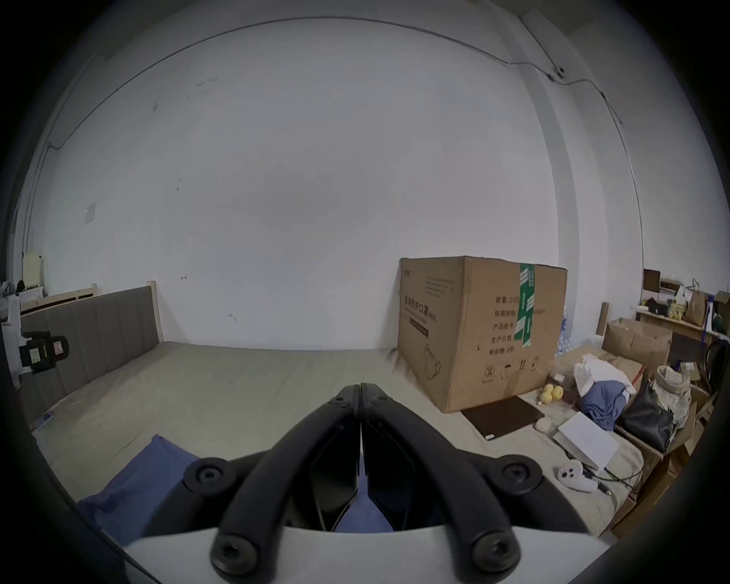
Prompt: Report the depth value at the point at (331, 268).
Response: 1.092m

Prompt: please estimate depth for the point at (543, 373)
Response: 0.646m

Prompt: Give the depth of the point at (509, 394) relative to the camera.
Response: 0.628m

